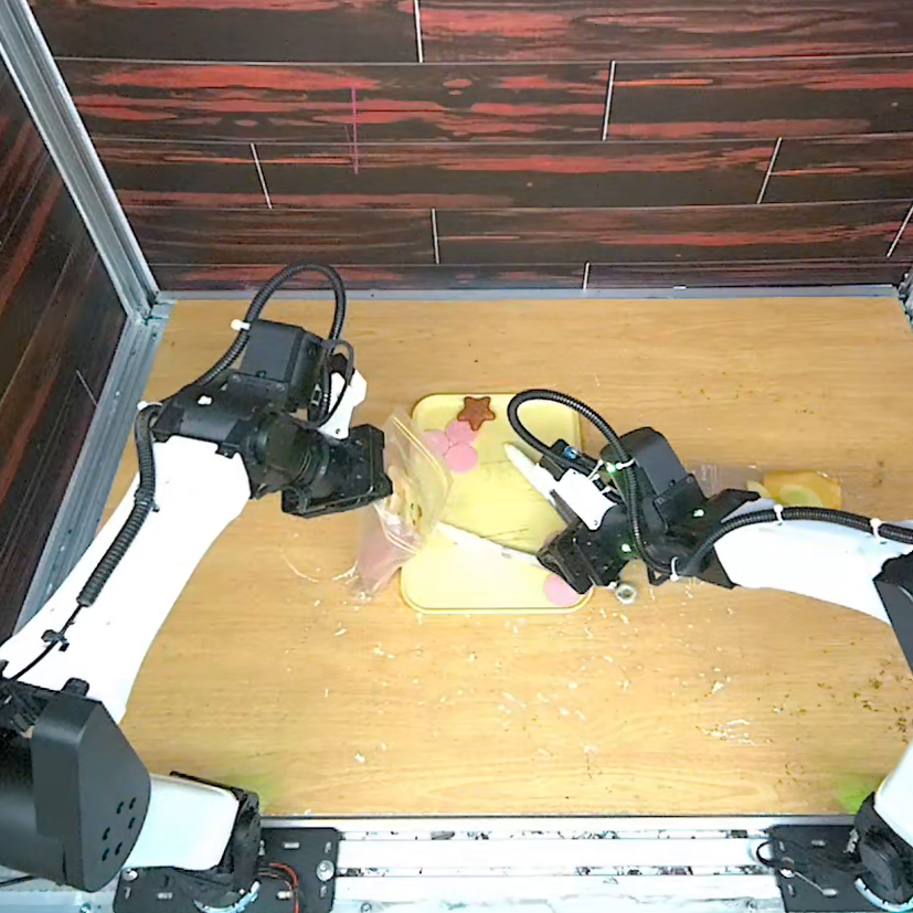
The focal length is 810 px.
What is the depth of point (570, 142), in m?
1.019
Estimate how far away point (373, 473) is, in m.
0.701
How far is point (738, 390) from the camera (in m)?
1.106
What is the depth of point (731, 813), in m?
0.787
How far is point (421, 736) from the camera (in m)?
0.835
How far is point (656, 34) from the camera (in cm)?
91.4
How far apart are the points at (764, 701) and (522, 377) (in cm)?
50.4
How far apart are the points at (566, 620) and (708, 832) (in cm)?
24.2
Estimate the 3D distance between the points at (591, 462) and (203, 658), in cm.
48.5
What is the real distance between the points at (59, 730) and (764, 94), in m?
0.936
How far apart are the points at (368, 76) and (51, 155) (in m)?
0.418
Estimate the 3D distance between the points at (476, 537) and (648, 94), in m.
0.558
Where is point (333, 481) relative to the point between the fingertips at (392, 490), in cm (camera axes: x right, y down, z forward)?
-3.7, -2.3, -10.8
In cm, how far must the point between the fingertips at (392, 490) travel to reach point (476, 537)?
16.5
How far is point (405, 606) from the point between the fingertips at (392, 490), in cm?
17.3
